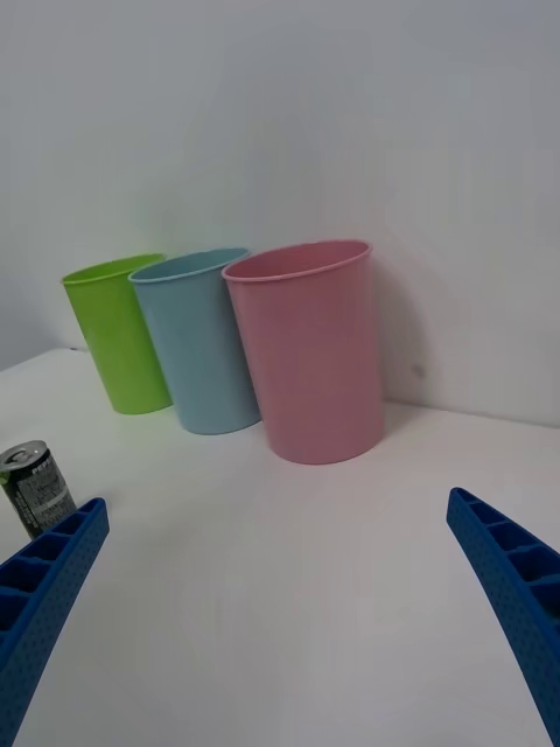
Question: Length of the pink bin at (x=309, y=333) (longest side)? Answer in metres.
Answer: 0.265 metres

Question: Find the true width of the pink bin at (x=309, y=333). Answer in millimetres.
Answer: 142 millimetres

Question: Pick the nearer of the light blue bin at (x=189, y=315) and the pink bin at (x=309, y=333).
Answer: the pink bin

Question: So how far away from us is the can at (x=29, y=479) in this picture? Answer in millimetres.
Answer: 447 millimetres

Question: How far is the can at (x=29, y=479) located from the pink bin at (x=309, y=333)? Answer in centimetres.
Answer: 31.1 centimetres

